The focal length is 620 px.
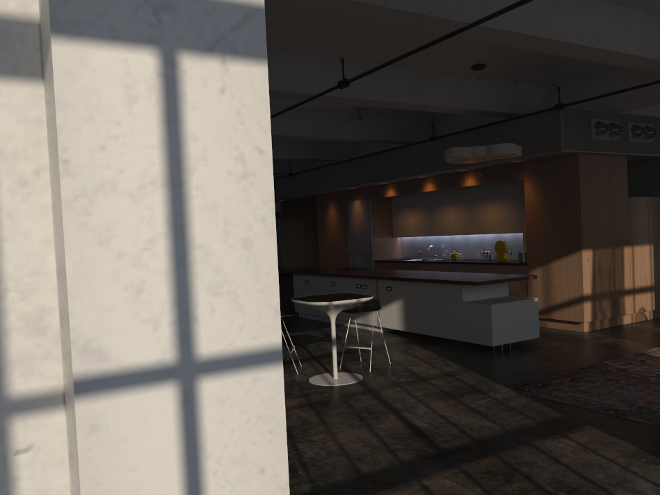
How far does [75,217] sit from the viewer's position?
3.58 ft

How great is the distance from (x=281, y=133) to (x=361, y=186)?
3314 millimetres

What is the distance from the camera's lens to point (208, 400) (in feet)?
3.97

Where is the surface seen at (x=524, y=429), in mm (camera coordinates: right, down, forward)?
(1577, 1482, 4920)

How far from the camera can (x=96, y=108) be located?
1.11m

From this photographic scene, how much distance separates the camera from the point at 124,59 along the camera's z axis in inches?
44.7

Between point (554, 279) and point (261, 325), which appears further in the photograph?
point (554, 279)

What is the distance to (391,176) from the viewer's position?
40.6 ft

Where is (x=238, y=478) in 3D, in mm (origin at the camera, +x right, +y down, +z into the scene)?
(-184, 465, 1238)

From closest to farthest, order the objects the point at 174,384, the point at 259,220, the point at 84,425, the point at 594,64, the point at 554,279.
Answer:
the point at 84,425
the point at 174,384
the point at 259,220
the point at 594,64
the point at 554,279

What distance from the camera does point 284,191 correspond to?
1654 centimetres

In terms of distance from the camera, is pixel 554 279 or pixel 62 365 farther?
pixel 554 279

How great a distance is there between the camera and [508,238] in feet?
37.5

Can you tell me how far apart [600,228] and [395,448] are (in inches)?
244

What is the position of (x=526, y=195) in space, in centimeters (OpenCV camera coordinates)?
(322, -86, 1001)

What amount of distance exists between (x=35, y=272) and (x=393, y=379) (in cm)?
600

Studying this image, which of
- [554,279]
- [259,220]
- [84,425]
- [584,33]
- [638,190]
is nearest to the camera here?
[84,425]

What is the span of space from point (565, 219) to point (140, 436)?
9.16 m

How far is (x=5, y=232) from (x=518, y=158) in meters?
9.14

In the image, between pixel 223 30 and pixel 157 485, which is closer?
pixel 157 485

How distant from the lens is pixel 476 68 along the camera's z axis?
28.5 ft

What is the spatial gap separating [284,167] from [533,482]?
14238 millimetres

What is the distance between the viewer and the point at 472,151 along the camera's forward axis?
27.7 feet
